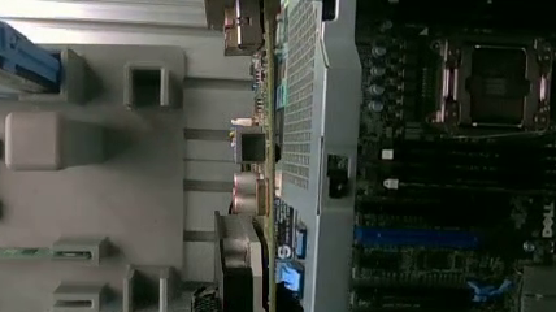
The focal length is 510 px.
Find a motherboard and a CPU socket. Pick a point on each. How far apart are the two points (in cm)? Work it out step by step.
Motherboard: pixel (498, 195), depth: about 38.8 cm
CPU socket: pixel (495, 82), depth: about 38.3 cm
Offset across the image: about 8.6 cm
Depth offset = 38.8 - 38.3 = 0.5 cm
Straight-line distance = sqrt(offset across the image^2 + depth offset^2) = sqrt(8.6^2 + 0.5^2) = 8.6 cm
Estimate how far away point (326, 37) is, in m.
0.25
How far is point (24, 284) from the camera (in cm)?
39.3
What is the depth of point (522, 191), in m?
0.39
